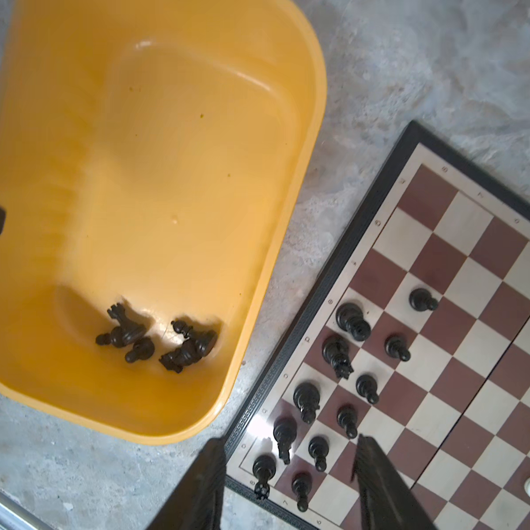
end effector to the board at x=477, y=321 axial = 12 centimetres
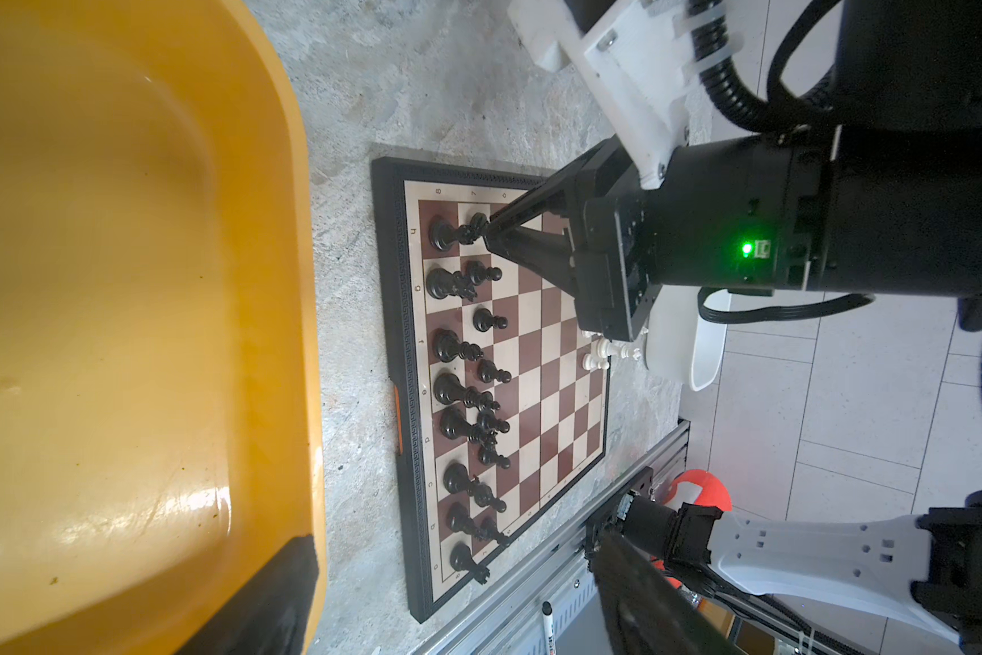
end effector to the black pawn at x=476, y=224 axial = 19 centimetres
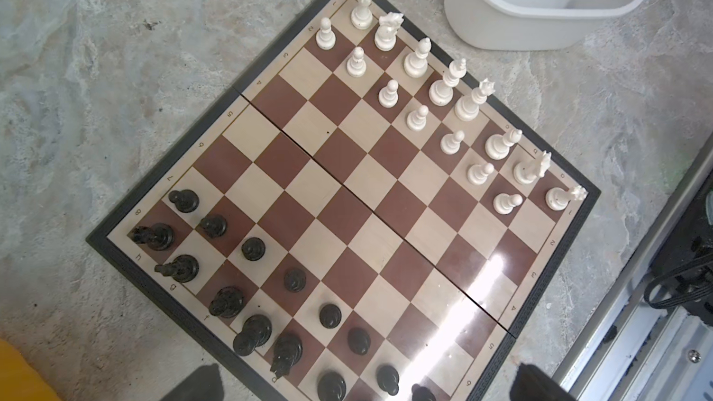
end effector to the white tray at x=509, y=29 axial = 23 centimetres
